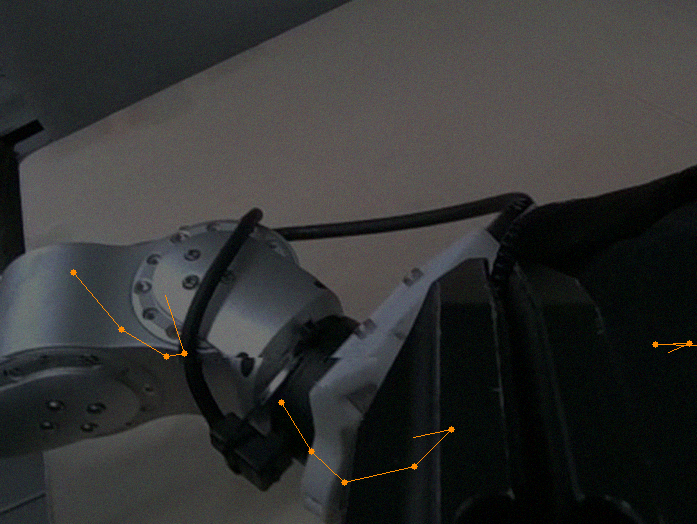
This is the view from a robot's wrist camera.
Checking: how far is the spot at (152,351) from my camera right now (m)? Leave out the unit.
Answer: 0.235
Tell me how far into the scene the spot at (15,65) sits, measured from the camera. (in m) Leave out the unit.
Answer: 0.687
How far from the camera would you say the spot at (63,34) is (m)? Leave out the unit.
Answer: 0.686
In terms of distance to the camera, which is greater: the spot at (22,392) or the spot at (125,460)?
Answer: spot at (125,460)
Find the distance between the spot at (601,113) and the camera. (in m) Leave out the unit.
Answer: 0.411
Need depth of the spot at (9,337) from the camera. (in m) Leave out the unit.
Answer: 0.240
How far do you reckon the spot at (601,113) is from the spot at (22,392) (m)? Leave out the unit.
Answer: 0.338
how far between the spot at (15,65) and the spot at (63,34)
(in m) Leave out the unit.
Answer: 0.053
